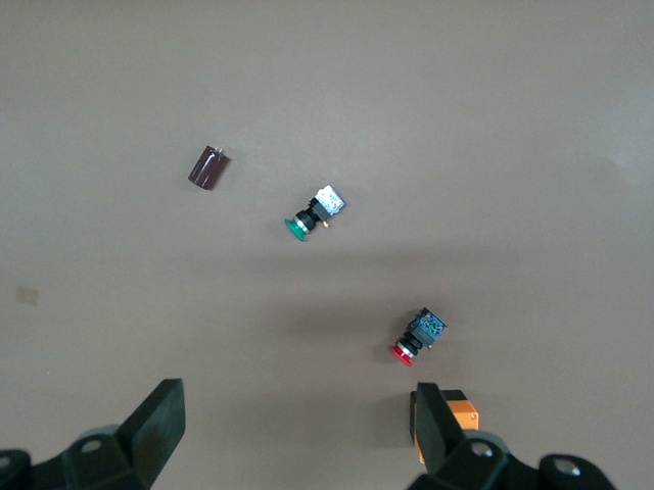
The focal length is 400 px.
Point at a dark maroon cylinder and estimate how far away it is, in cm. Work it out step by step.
Location: (212, 162)
Endpoints: (198, 186), (220, 149)
Size in pixels = sqrt((220 - 198)**2 + (186 - 149)**2) = 43 px
True size ~ 5.5 cm
Distance = focal length * true size / size in pixels = 400 * 5.5 / 43 = 51.2 cm
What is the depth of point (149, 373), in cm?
56.7
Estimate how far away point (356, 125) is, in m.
0.53
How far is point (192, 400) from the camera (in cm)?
57.3
